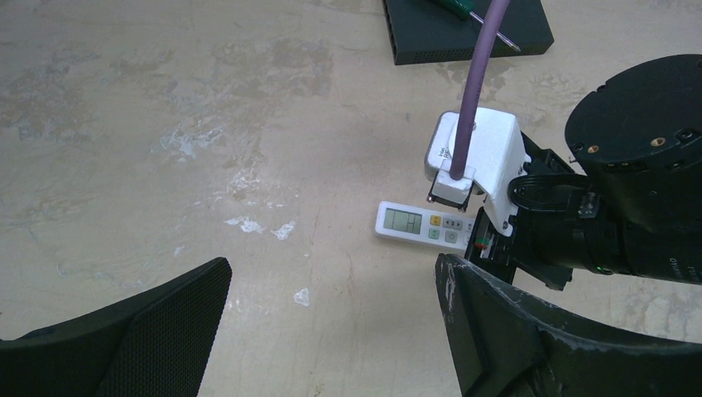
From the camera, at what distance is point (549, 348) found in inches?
2.67

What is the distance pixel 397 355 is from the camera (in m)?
0.34

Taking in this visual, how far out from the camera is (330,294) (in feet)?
1.17

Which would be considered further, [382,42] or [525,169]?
[382,42]

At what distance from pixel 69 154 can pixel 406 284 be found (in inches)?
15.02

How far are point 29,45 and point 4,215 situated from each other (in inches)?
8.00

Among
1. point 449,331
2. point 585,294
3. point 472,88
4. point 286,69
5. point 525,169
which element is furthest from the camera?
point 286,69

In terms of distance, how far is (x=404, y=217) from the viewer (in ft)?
1.19

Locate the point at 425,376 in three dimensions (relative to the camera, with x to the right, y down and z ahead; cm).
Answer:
(6.6, 16.9, 34.1)

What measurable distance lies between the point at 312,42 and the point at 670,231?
399mm

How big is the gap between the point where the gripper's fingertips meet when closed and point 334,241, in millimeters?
223

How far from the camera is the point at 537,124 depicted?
1.403ft

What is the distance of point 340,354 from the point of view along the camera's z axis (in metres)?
0.34

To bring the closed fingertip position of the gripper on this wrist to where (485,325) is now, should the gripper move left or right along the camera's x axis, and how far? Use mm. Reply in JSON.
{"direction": "right", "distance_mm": 44}

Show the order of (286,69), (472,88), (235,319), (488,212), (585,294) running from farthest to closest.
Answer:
1. (286,69)
2. (585,294)
3. (235,319)
4. (488,212)
5. (472,88)

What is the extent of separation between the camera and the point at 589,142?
152 mm

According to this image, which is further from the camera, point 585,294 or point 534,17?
point 534,17

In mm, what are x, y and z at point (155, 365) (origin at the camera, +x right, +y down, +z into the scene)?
(-49, 40, 86)

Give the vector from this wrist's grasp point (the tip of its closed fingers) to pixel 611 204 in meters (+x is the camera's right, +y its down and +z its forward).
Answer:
(0.132, -0.023, 0.022)

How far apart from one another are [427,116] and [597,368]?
0.39 m

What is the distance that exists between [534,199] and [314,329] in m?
0.23

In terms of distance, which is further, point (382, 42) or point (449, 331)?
point (382, 42)

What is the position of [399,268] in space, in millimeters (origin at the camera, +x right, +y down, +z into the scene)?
(44, 69, 368)

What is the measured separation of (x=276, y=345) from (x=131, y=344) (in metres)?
0.28

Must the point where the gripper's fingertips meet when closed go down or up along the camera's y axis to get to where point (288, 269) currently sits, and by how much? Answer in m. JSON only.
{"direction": "down", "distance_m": 0.044}

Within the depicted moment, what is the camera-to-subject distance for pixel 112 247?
352mm

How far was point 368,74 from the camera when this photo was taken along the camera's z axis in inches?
16.88
